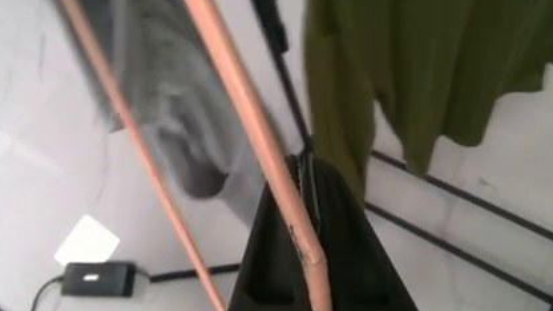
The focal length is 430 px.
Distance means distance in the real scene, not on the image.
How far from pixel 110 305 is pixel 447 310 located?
905mm

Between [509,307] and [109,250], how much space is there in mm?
1093

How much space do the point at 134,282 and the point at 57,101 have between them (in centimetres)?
75.8

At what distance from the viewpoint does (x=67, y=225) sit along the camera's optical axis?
132.3 centimetres

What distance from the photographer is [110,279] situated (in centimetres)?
117.4

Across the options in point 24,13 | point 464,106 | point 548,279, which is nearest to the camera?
point 464,106

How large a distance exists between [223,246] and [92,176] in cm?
52.8

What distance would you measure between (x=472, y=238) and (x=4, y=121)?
1.604 m

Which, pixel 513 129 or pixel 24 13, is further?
pixel 24 13

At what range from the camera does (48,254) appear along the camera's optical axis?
4.239 feet

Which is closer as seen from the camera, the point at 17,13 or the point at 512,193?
the point at 512,193

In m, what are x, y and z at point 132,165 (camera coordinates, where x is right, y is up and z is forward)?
(-0.468, -0.032, 1.370)

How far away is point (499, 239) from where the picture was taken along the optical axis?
1073 millimetres

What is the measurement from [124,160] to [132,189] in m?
0.113

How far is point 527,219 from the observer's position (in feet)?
3.517

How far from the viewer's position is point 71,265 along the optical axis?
3.982 ft

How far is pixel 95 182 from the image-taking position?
137.1 centimetres

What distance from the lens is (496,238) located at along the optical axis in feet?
3.529

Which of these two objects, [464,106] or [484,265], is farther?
[484,265]

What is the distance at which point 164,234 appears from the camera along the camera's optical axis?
1.247m

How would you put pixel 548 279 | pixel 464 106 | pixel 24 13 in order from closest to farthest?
1. pixel 464 106
2. pixel 548 279
3. pixel 24 13

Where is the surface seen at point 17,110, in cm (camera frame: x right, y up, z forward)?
(-95.6, 16.5, 155.4)

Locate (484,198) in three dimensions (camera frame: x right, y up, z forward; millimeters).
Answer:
(537, -112, 1116)
